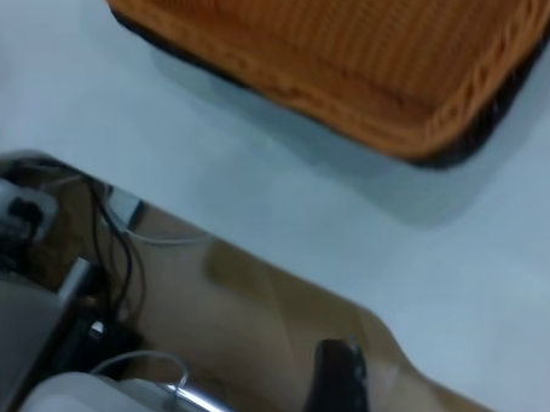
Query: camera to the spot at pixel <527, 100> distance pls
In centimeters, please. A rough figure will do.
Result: Roughly 54 cm from the viewpoint.
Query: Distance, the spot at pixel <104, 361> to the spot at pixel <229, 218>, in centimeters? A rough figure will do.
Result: About 85 cm apart.
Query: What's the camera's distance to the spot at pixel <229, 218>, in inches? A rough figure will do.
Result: Roughly 22 in.
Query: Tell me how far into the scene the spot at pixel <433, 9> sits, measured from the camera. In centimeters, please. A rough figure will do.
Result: The spot at pixel <433, 9> sits about 48 cm away.
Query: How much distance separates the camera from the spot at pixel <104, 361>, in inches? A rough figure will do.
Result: The depth is 52 in.
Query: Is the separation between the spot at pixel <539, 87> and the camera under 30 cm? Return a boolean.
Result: False
